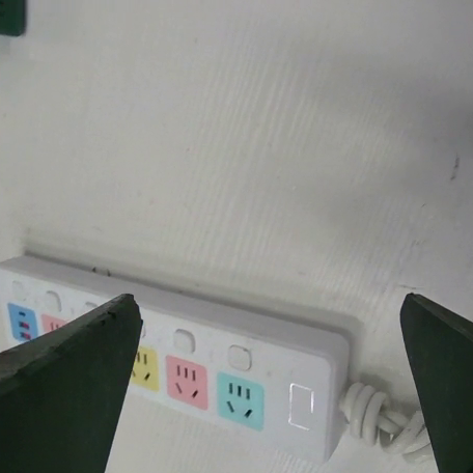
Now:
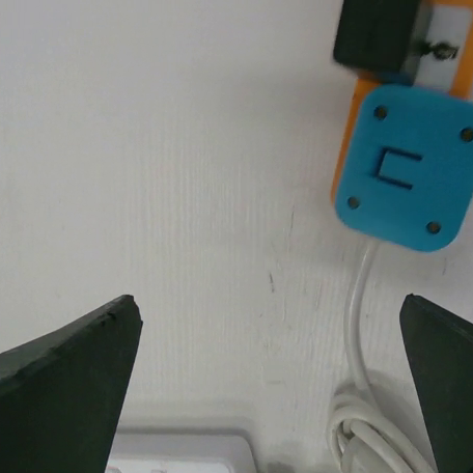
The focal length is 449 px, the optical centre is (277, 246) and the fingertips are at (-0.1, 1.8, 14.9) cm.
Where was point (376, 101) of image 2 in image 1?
out of view
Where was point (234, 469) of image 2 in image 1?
[336, 367]
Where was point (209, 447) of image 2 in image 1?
[306, 338]
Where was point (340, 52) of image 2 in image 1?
out of view
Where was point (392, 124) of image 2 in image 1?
out of view
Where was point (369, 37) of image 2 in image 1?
out of view
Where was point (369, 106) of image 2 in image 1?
out of view
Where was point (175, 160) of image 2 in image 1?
out of view
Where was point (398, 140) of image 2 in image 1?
out of view
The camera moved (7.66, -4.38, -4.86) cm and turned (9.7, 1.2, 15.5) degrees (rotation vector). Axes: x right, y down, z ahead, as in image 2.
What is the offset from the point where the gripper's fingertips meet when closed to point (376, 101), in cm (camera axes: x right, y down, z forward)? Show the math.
In image 1: out of view, so can't triangulate
Depth ≈ 18.8 cm
Right of the camera = (x − centre x) × depth ÷ focal length = (376 − 277) × 18.8 ÷ 449 = 4.1 cm
Down from the camera = (y − centre y) × depth ÷ focal length = (101 − 246) × 18.8 ÷ 449 = -6.1 cm
From the fingertips = (right, down, depth) − fingertips = (4.1, -6.1, 18.8) − (-0.1, 1.8, 14.9) = (4.2, -7.9, 3.9) cm
Between the fingers? no
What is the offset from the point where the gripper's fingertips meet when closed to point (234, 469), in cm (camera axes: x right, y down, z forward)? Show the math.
In image 1: (336, 367)
Lens distortion: small
Corrected for the turn = (336, 367) rotated by (-9.7, -1.2, -15.5) degrees = (372, 431)
Parallax in x = 372 − 234 = 138 px
Pixels from centre = 372 − 277 = 95 px
Depth = (focal length × move right − pixels from centre × move ahead) ÷ parallax = (449 × 7.66 − 95 × (-4.86)) ÷ 138 = (3439.34 − (-461.7)) ÷ 138 = 3901.04 ÷ 138 = 28.3 cm
Right of the camera = (x − centre x) × depth ÷ focal length = (234 − 277) × 28.3 ÷ 449 = -2.7 cm
Down from the camera = (y − centre y) × depth ÷ focal length = (469 − 246) × 28.3 ÷ 449 = 14.1 cm
From the fingertips = (right, down, depth) − fingertips = (-2.7, 14.1, 28.3) − (-0.1, 1.8, 14.9) = (-2.6, 12.3, 13.4) cm
Between the fingers? no
